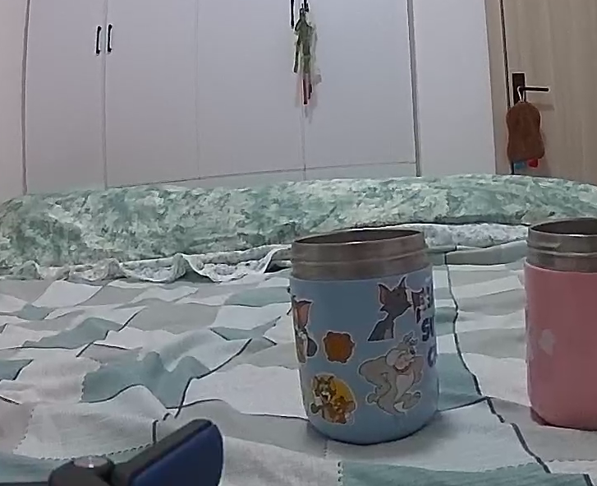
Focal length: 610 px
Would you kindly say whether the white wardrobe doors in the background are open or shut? The white wardrobe doors are shut.
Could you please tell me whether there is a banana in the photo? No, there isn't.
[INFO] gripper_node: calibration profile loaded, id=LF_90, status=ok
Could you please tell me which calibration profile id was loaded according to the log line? LF_90
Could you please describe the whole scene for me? Two metal-rimmed containers, one blue with cartoon pictures and one pink, stand on a patterned bedspread in green, grey and white. Behind them is a rumpled or rolled green floral fabric, with white wardrobe doors and a light wooden door further back. Part of a dark blue and black object shows at the lower left.
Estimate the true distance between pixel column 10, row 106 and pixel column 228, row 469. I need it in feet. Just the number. 8.7
